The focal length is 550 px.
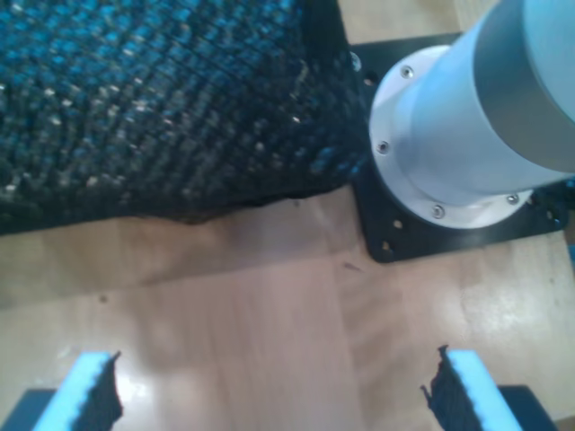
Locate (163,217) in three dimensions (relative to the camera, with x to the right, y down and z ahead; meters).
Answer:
(-0.077, -0.001, 0.337)

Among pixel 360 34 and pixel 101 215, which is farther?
pixel 360 34

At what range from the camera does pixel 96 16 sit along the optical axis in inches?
9.86

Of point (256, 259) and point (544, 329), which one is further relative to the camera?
point (544, 329)

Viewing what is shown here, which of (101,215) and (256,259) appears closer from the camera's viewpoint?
(101,215)

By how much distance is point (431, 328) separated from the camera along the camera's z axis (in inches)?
14.19

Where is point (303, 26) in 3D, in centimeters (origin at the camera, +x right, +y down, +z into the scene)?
(0.7, -9.4, 26.7)

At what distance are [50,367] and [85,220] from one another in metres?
0.119

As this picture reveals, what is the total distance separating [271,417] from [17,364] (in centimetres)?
15.1

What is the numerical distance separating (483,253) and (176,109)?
0.233 metres

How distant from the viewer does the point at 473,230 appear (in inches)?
13.85

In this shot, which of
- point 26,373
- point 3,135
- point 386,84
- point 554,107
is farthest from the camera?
point 386,84

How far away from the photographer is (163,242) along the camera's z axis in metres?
0.336

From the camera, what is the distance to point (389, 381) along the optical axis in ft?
1.155

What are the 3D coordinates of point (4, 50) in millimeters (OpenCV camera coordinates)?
(-124, -73, 240)

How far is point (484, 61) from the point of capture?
0.253 meters

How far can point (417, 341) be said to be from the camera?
35.8 cm

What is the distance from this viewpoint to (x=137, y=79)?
24.7 centimetres

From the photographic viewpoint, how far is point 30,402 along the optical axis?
4.37 inches

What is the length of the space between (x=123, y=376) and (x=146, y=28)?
0.196m

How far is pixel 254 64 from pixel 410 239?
16.4cm

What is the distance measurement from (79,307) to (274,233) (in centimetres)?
12.4

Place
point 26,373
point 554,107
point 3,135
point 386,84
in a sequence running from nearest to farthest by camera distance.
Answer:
point 554,107
point 3,135
point 26,373
point 386,84
